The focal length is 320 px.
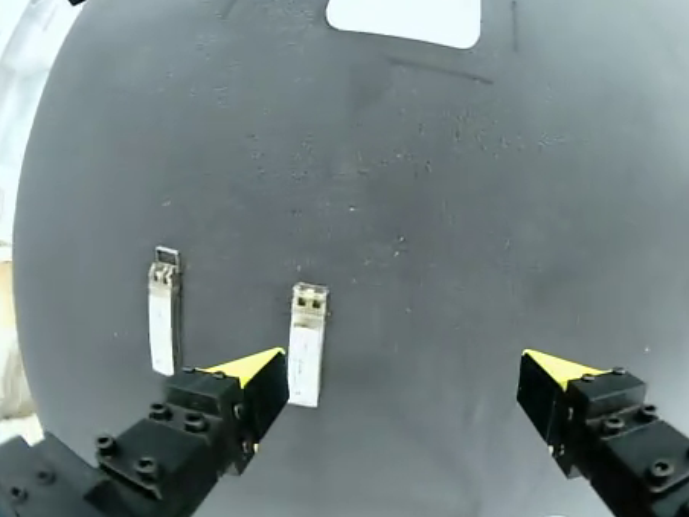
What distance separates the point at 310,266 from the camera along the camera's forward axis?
5.60 inches

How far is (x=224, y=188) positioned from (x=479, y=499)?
22.8cm

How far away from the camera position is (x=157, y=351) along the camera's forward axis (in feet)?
0.47

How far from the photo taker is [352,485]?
0.488 ft

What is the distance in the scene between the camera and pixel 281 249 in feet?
0.47

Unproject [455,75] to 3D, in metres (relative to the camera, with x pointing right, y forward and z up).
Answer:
(0.051, 0.132, 0.090)

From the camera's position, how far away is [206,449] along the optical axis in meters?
0.06

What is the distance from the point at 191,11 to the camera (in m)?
0.14

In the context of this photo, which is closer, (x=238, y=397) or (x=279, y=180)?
(x=238, y=397)

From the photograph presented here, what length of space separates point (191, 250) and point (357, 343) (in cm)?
9.1

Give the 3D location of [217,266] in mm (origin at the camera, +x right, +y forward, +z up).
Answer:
(-61, 145, -4)

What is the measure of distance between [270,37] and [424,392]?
0.644 feet

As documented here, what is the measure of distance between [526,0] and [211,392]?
0.24 m

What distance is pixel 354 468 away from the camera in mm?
148

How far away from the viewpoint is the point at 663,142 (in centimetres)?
12.3

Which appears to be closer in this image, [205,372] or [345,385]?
[205,372]

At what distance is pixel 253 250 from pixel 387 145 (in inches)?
3.04

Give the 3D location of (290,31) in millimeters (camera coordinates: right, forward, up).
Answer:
(-34, 136, 116)

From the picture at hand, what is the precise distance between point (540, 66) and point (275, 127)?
0.15 m

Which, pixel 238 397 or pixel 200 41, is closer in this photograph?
pixel 238 397

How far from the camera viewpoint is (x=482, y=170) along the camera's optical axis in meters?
0.14
